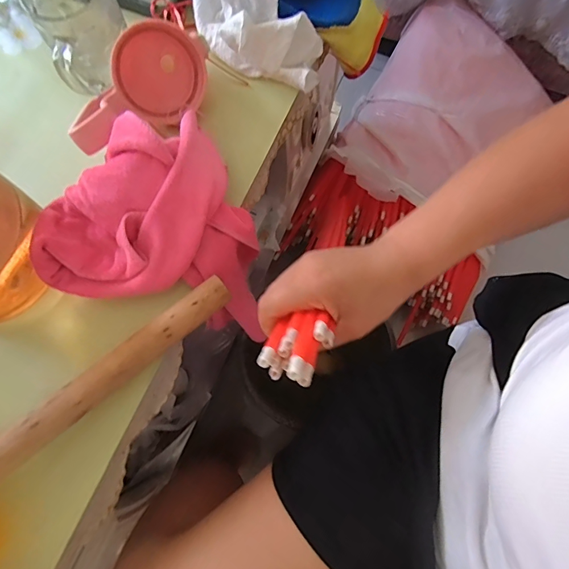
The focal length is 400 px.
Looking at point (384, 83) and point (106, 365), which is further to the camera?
point (384, 83)

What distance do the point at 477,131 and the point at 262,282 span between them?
50.5 cm

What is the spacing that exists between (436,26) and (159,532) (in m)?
0.975

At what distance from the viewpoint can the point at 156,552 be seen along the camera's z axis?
364 millimetres

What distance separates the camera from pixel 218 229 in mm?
362

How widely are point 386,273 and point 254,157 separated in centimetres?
19.6

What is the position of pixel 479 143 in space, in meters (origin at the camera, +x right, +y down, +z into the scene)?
(0.372, -0.269, 0.754)

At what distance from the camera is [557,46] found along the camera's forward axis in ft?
2.674

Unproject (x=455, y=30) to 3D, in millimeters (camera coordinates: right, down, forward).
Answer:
(348, -517, 807)

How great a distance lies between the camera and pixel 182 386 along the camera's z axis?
654 mm

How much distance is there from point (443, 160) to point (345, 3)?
36.7cm

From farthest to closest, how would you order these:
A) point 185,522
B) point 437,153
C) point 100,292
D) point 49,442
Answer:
1. point 437,153
2. point 185,522
3. point 100,292
4. point 49,442

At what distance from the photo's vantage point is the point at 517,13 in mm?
781

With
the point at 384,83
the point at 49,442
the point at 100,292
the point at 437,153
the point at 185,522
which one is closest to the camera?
the point at 49,442

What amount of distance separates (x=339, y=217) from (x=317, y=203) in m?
0.057

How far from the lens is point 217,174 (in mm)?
355

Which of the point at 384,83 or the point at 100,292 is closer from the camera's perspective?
the point at 100,292

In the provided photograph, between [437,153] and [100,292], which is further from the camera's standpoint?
[437,153]

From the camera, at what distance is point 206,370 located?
0.695 meters

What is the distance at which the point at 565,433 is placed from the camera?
0.708 feet

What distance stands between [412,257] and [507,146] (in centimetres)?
12.4

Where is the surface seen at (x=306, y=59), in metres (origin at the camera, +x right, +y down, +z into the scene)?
(0.023, -0.236, 0.416)

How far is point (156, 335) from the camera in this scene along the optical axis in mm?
324
